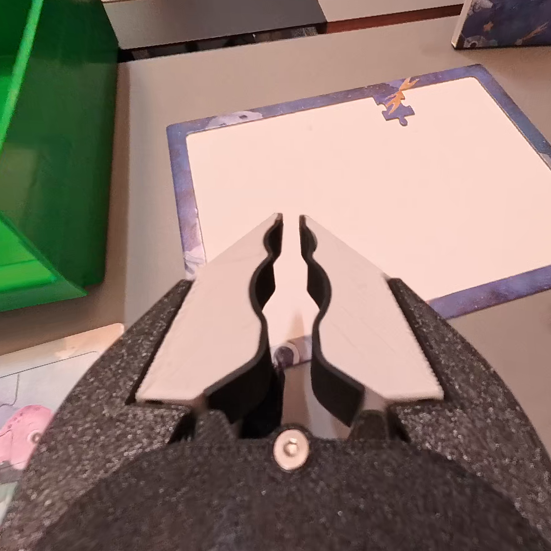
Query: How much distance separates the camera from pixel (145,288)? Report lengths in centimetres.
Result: Roughly 21.1 cm from the viewpoint.
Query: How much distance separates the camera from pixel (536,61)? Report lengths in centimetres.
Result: Roughly 26.7 cm from the viewpoint.
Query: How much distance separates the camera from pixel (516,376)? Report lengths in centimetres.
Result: Roughly 17.6 cm from the viewpoint.
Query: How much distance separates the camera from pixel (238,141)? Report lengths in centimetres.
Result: Roughly 25.3 cm from the viewpoint.
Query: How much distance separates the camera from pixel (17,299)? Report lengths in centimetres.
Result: Roughly 17.4 cm from the viewpoint.
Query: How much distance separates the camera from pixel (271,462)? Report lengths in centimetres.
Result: Roughly 5.3 cm from the viewpoint.
